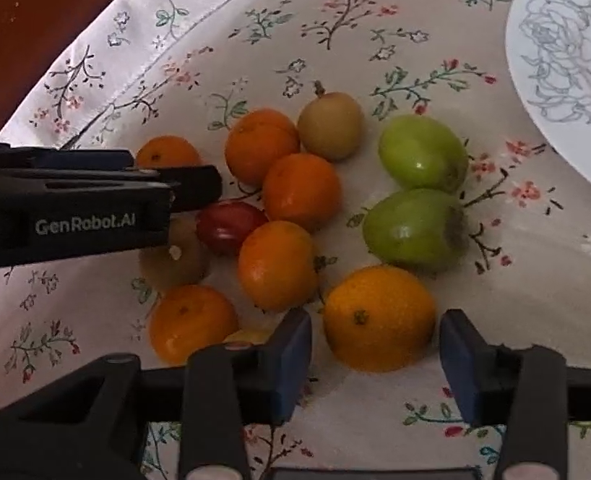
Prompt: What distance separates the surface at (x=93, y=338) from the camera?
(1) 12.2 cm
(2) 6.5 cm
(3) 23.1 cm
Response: 3

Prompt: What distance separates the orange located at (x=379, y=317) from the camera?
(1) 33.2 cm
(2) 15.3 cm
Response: 2

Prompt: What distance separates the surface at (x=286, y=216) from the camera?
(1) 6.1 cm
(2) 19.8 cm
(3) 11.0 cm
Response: 2

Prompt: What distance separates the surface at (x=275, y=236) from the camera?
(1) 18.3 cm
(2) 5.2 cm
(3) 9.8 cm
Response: 1

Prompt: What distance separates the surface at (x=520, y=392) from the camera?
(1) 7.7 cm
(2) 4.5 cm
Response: 1

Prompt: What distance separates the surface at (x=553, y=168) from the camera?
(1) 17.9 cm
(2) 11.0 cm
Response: 1

